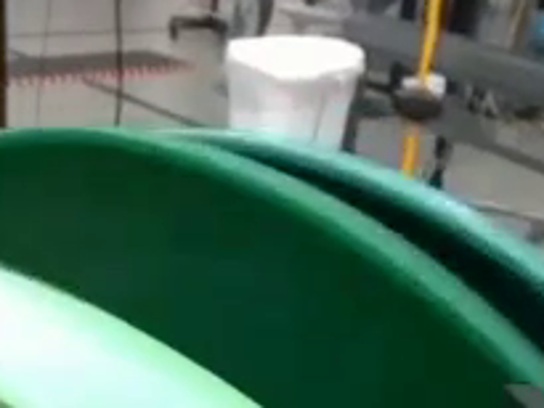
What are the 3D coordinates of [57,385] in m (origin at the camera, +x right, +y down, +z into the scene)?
(-0.022, 0.018, 0.085)

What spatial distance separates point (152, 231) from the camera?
154 millimetres

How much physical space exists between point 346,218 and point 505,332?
3.0cm

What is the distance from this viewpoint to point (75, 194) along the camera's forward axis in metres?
0.162

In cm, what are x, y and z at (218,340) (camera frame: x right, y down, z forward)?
(-0.9, 2.4, 15.1)

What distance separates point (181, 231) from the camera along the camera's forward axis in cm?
15.1

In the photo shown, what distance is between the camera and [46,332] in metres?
0.093

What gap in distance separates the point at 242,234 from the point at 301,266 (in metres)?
0.012

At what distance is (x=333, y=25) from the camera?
3030 millimetres

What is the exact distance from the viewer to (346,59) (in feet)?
8.856

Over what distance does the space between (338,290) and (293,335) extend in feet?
0.041

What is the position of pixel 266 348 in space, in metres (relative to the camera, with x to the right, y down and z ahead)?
(-0.001, 0.025, 0.146)

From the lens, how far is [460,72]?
8.287 ft

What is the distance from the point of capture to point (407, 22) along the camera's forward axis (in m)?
2.747

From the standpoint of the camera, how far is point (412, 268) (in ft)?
0.424
